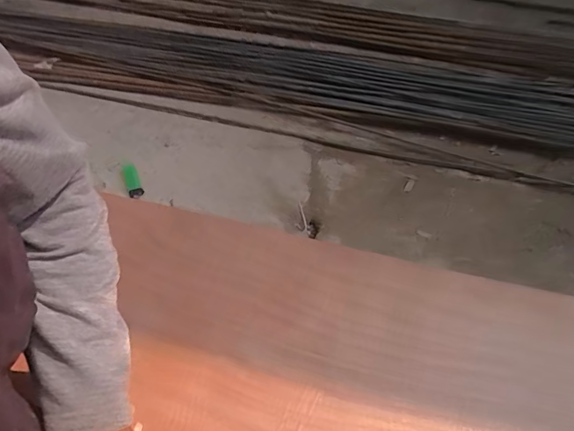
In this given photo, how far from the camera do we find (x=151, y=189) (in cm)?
73.1

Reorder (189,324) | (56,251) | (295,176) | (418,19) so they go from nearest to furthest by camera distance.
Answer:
(56,251) < (189,324) < (295,176) < (418,19)

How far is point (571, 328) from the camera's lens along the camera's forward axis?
0.59 meters

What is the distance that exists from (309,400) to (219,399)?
10.1 cm

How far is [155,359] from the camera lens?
1.603 feet

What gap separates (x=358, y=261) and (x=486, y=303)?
0.637 ft

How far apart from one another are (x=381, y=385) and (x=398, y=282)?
0.549 ft

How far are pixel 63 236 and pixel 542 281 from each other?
0.68 metres

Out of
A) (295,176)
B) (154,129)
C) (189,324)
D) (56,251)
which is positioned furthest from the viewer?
(154,129)

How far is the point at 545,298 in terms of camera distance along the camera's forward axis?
0.62 m

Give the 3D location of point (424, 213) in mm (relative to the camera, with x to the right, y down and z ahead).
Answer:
(247, -3, 740)

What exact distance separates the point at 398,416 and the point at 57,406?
35.7 centimetres

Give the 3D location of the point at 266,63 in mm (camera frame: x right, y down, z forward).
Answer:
(-48, -361, 981)

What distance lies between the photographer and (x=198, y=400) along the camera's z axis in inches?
18.05

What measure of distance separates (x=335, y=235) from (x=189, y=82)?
0.52 m

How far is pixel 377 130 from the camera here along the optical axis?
33.97 inches

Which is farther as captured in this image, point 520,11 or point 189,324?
point 520,11

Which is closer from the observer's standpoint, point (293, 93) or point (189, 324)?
point (189, 324)

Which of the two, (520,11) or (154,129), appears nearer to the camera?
(154,129)

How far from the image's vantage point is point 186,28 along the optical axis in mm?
1103

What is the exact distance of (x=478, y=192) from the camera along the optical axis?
0.79 m

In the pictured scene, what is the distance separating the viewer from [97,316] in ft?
0.94

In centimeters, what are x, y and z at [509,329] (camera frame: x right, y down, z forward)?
(31.5, 16.1, 58.4)
